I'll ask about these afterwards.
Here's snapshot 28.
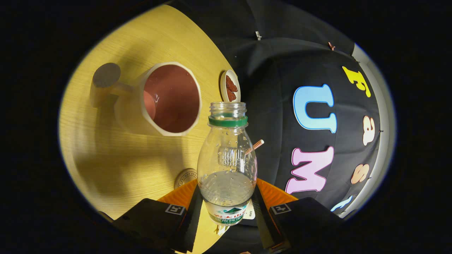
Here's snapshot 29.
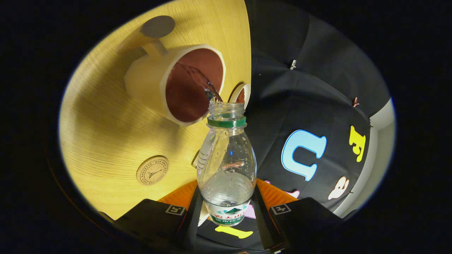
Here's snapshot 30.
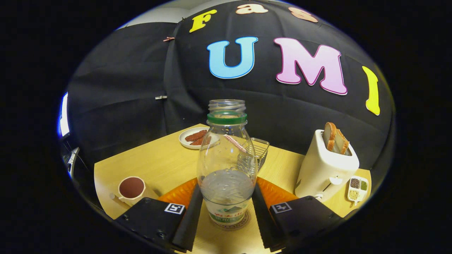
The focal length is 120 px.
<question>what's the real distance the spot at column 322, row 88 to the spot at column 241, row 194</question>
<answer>about 19.3 inches</answer>
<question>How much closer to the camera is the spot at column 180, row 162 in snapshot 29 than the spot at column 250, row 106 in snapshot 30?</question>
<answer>7.9 inches</answer>
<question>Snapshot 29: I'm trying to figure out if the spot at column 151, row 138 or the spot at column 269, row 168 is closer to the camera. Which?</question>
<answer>the spot at column 151, row 138</answer>
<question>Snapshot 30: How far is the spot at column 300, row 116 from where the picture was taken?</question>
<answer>about 15.9 inches</answer>
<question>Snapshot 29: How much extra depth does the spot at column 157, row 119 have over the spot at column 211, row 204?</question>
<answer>about 3.9 inches</answer>
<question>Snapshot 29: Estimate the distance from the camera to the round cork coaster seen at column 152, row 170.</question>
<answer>about 8.4 inches</answer>
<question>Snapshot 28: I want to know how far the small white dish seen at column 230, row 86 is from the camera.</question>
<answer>about 19.8 inches</answer>
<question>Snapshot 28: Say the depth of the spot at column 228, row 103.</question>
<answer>about 3.4 inches</answer>
